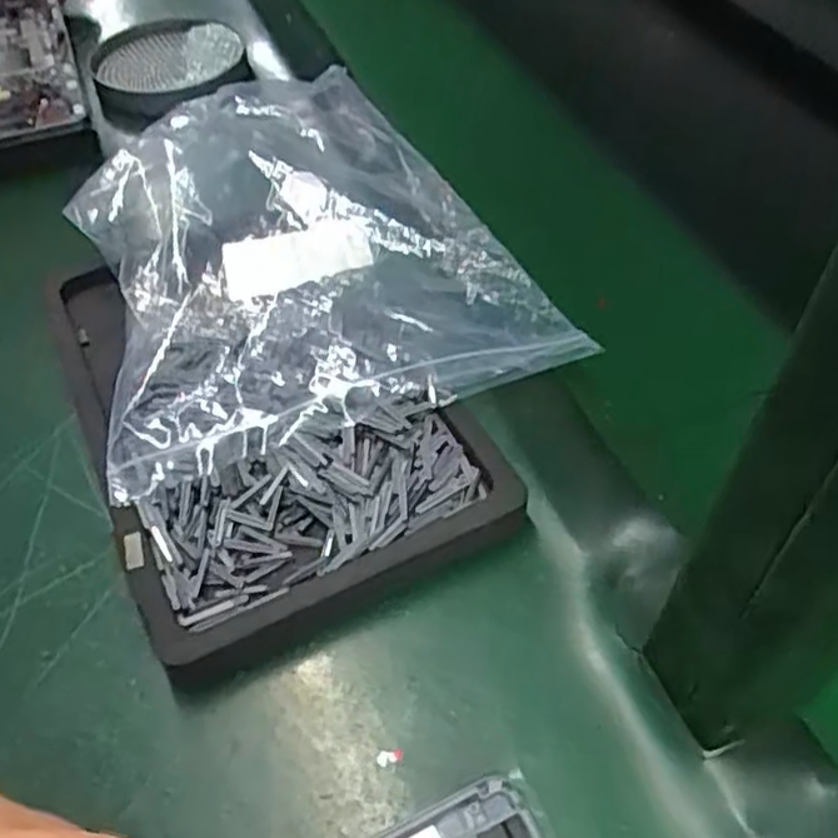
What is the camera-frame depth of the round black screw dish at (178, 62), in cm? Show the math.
Edge pixels: (97, 65), (244, 49)
Actual size parallel to the image plane ≈ 10.8 cm
Size in pixels = sqrt((244 - 97)^2 + (65 - 49)^2) = 148 px
Focal length ≈ 800 px
Distance from the camera = focal length * actual size / size in pixels = 800 * 10.8 / 148 = 58.4 cm
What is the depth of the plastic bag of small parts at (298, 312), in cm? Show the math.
Edge pixels: (111, 501), (600, 347)
Actual size parallel to the image plane ≈ 27.0 cm
Size in pixels = sqrt((600 - 111)^2 + (501 - 347)^2) = 513 px
Distance from the camera = focal length * actual size / size in pixels = 800 * 27.0 / 513 = 42.1 cm
